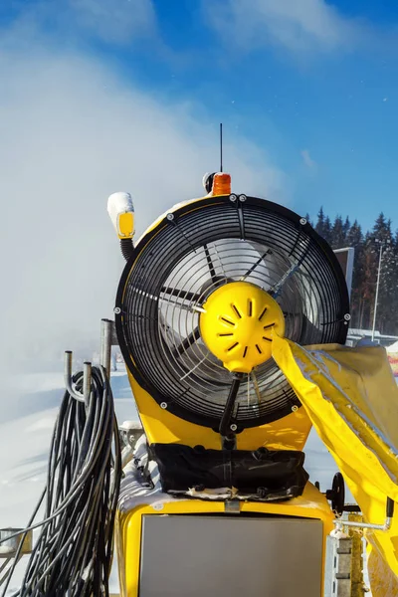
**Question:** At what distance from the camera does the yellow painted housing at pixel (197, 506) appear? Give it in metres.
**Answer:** 3.40

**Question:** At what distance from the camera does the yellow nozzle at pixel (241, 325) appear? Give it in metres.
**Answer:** 3.26

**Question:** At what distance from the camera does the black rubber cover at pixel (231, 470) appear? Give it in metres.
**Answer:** 3.44

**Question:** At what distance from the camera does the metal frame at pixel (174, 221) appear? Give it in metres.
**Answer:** 3.54

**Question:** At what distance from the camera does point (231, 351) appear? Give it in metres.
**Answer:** 3.30

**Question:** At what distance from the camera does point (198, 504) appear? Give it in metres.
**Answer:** 3.40

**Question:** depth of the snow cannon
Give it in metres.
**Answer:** 3.69

